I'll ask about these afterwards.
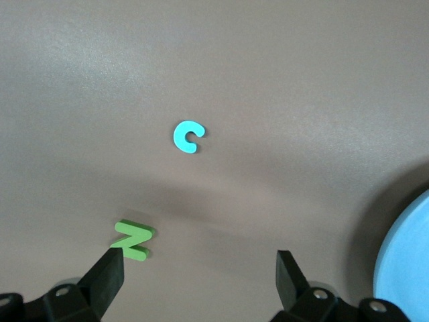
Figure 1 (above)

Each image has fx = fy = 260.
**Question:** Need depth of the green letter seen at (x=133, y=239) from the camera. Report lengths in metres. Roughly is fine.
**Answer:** ~0.22 meters

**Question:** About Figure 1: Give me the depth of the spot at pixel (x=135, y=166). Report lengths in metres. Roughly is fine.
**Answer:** ~0.21 meters

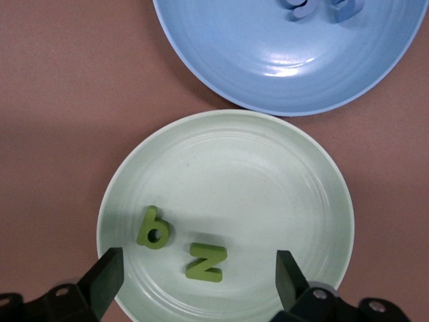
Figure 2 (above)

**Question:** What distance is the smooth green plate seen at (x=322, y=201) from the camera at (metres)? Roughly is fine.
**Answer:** ~0.21 meters

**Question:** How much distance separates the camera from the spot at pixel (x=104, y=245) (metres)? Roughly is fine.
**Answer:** ~0.19 meters

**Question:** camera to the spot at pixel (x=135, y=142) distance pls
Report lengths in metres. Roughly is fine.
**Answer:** ~0.21 meters

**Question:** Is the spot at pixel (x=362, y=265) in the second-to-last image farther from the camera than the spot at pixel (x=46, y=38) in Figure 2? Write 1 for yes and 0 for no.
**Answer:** 1

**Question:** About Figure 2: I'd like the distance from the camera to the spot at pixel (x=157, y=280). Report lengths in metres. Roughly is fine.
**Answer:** ~0.22 meters

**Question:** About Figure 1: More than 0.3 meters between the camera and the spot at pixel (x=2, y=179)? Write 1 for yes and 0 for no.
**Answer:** 0

